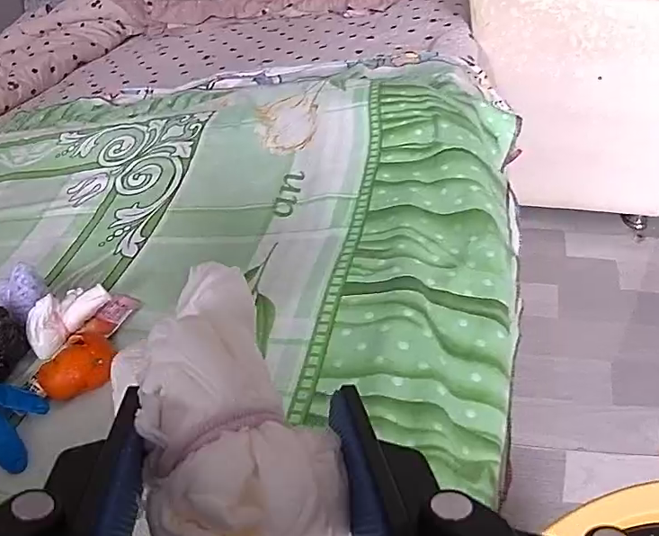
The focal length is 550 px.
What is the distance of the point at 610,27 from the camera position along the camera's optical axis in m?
0.94

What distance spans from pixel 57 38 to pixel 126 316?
58.35 inches

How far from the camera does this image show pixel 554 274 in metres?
1.14

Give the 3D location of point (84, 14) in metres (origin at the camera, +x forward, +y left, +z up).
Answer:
(1.545, 0.775, 0.838)

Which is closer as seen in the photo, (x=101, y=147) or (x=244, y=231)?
(x=244, y=231)

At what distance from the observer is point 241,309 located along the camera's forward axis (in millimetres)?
122

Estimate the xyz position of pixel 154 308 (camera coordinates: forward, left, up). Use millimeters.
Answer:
(443, 145, -34)

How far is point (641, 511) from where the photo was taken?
10.25 inches

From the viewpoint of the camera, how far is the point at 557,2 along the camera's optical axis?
0.95m

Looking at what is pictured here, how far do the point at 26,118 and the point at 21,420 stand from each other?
3.151ft

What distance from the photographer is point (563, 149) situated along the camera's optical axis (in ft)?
3.73

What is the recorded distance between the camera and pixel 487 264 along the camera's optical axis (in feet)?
1.34

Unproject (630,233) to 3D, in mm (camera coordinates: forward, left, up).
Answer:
(1198, -737, 79)

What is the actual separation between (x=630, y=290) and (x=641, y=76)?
17.49 inches

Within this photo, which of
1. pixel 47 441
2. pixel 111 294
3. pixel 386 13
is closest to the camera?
pixel 47 441

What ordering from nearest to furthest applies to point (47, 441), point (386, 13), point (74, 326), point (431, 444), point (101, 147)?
point (431, 444), point (47, 441), point (74, 326), point (101, 147), point (386, 13)

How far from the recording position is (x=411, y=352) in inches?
13.52

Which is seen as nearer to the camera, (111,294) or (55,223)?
(111,294)

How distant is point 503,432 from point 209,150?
1.457ft

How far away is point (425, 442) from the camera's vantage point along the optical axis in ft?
0.98

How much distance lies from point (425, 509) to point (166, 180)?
57.4 centimetres

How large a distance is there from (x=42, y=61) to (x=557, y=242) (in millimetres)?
1460

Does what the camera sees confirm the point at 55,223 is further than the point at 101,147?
No
